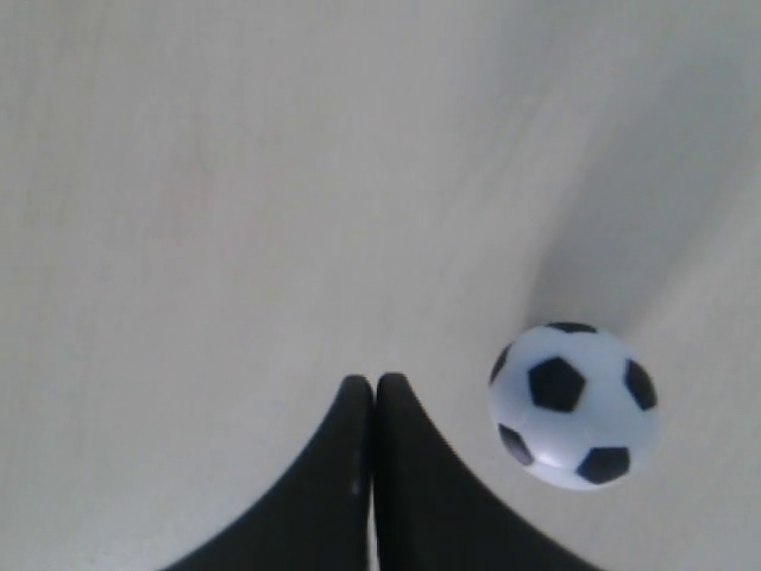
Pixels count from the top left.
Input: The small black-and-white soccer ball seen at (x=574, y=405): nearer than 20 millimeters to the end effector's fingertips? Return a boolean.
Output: false
